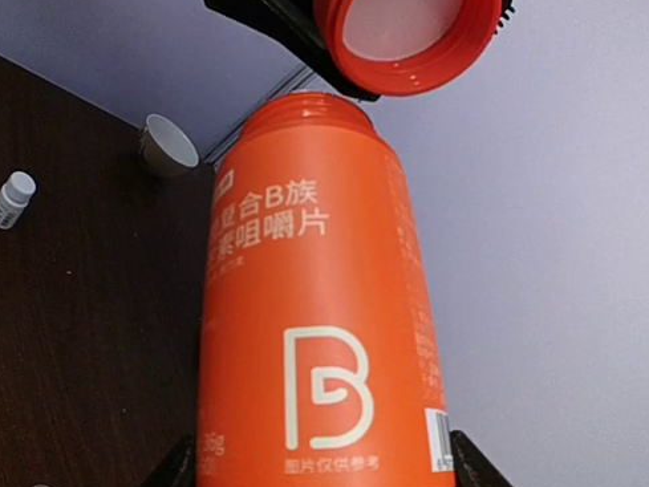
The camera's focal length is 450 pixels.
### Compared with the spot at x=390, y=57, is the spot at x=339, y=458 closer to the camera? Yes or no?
yes

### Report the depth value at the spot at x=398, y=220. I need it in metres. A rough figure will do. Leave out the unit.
0.10

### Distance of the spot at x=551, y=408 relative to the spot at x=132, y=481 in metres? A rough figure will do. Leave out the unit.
0.56

